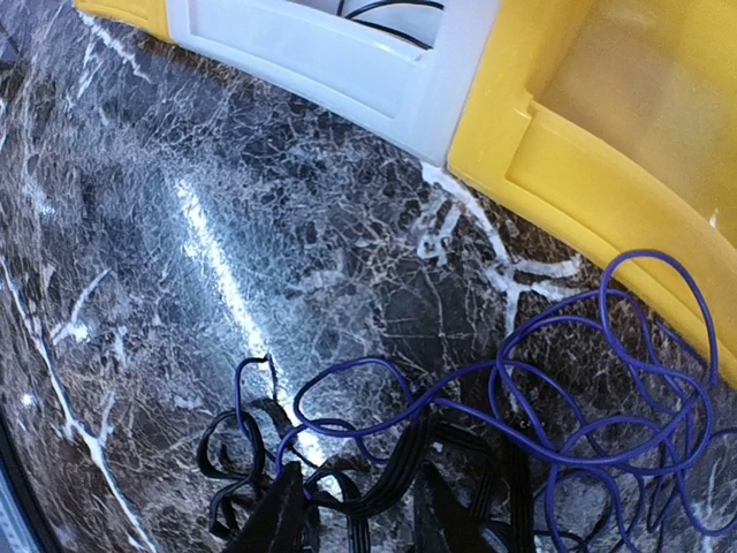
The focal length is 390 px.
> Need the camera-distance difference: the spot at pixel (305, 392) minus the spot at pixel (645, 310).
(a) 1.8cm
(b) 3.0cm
(b)
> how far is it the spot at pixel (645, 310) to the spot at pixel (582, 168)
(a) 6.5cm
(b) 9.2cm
(a)
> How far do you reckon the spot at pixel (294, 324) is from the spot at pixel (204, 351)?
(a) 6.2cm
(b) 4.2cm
(b)
